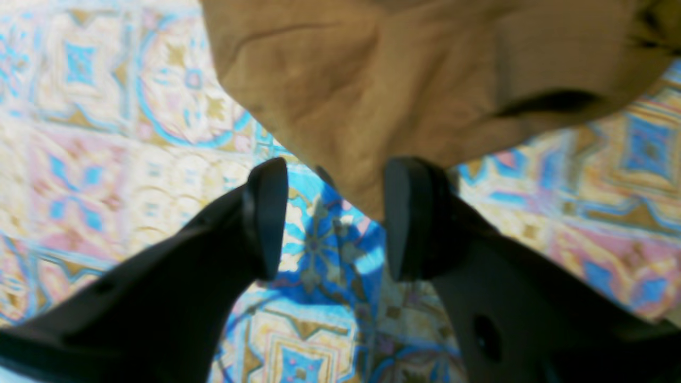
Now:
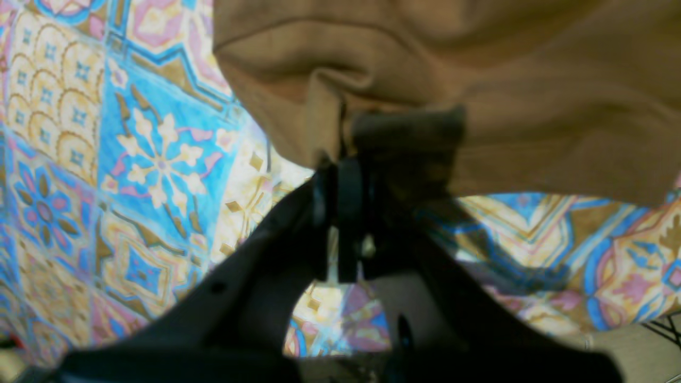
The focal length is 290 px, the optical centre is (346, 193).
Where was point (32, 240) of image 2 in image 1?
out of view
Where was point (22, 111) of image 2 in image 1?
out of view
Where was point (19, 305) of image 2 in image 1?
out of view
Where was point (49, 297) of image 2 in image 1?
out of view
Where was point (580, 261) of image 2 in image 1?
out of view
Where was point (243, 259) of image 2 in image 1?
on the gripper
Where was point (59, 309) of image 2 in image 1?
out of view
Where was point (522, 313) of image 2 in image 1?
out of view
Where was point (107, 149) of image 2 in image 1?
out of view
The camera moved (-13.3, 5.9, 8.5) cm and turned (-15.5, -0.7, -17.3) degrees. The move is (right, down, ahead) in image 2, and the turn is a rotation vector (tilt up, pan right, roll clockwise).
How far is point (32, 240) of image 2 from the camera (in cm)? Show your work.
In image 1: out of view, so can't triangulate
Depth by eye ≈ 23.3 cm
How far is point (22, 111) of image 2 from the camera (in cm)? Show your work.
In image 1: out of view, so can't triangulate
Depth by eye ≈ 19.4 cm
